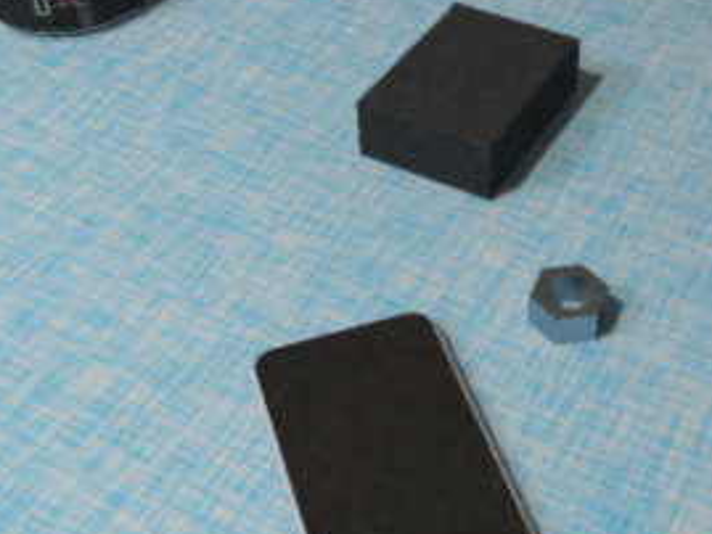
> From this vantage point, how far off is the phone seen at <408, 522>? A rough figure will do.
40 cm
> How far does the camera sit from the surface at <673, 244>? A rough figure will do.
49 cm
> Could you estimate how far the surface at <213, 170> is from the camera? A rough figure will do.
53 cm
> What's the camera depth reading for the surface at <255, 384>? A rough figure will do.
44 cm
